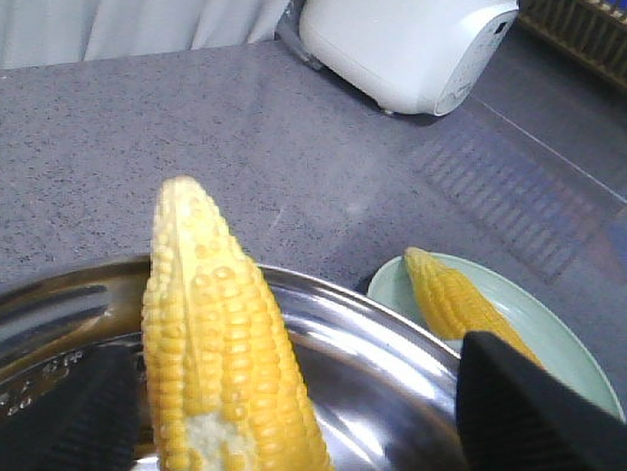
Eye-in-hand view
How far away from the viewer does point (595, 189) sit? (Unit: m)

Close to 0.805 m.

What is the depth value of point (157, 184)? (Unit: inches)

Roughly 17.4 in from the viewpoint.

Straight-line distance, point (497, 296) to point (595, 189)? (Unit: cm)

40.8 cm

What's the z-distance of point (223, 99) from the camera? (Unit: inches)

Somewhere near 22.8 in.

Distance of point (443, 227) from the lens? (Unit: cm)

I'd estimate 57.1 cm.

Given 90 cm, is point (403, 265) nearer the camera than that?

Yep.

